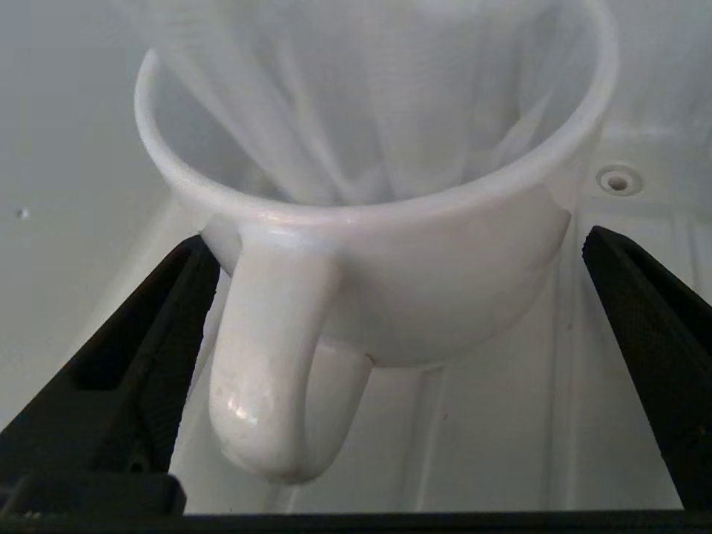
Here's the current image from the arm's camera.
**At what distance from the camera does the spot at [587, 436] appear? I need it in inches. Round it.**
4 in

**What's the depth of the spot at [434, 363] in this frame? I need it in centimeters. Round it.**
12 cm

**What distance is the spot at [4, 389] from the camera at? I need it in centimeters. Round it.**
16 cm

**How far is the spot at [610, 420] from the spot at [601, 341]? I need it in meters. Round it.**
0.02 m

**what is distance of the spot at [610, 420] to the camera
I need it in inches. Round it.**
4 in

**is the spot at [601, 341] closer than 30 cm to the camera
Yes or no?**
yes

